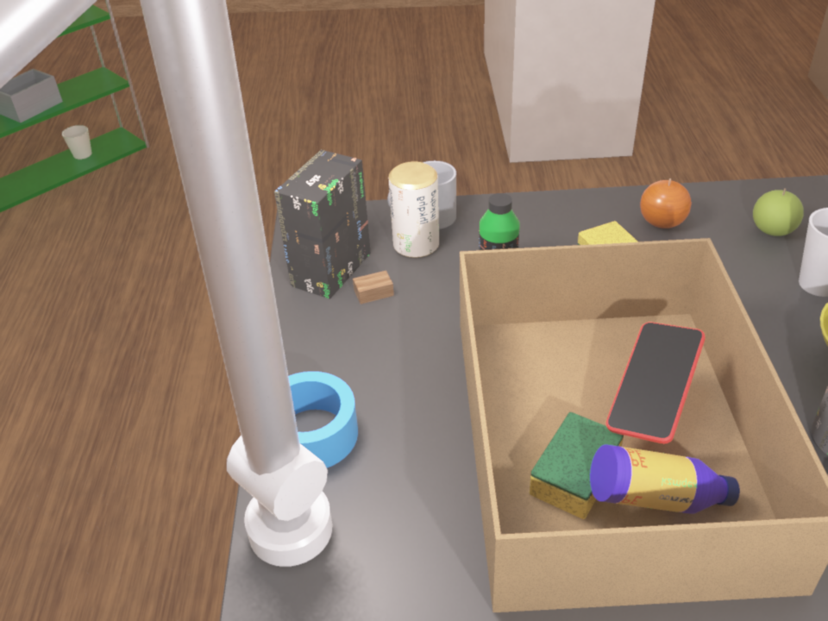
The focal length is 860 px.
Is the can at x=414, y=209 nearer to the camera than the bottle at x=658, y=480, or the other way round?
bottle
Give the 3D distance separating the can at x=414, y=209 and the bottle at x=658, y=480. I need it in cm. Leave out the unit.
50.5
Of point x=691, y=424 and point x=384, y=155, which is a longer way from the camera?
point x=384, y=155
depth from camera for the block at x=373, y=287
I need it in cm. Leave out the unit.
113.4
